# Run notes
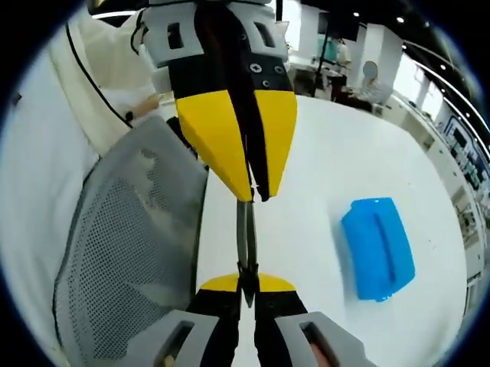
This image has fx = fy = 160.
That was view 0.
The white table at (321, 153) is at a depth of 0.352 m.
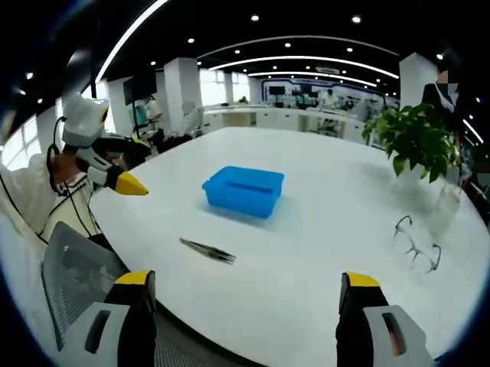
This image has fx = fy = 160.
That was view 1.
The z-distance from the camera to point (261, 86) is 5.433 m.
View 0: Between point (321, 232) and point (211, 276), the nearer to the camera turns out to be point (211, 276).
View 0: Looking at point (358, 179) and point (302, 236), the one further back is point (358, 179).
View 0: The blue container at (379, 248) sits 0.217 m from the camera.
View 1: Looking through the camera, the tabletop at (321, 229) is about 0.298 m away.
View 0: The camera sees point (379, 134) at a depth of 0.462 m.
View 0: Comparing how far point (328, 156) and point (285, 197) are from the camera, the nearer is point (285, 197).
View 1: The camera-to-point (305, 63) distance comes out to 3.868 m.
